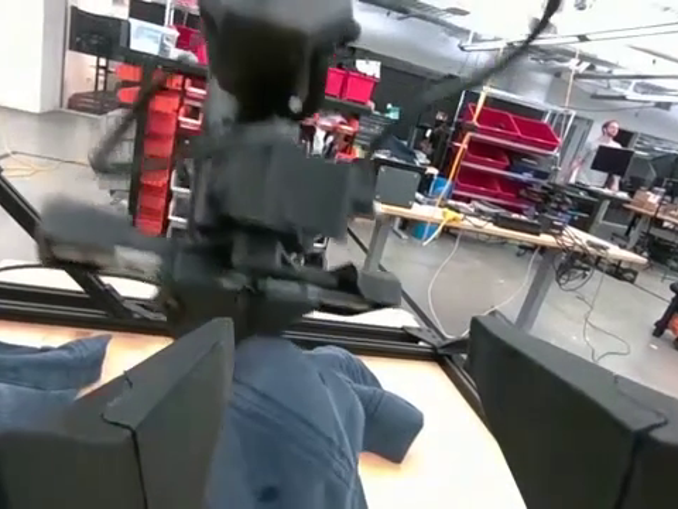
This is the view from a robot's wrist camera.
**Question:** Give me the depth of the point at x=451, y=457. Answer in meters. Answer in JSON.
**Answer:** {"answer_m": 0.56}

**Question:** How far off is the point at x=441, y=314 from whoever took this picture (meters)? Answer in JSON.
**Answer:** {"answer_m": 3.11}

**Question:** Distance from camera to the point at x=420, y=176: does it exceed 5 metres? Answer in JSON.
**Answer:** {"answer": false}

**Question:** Estimate, in the real 3D scene, the distance from the point at x=396, y=248 to the point at x=451, y=457. Answer in meters. Answer in JSON.
**Answer:** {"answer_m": 3.82}

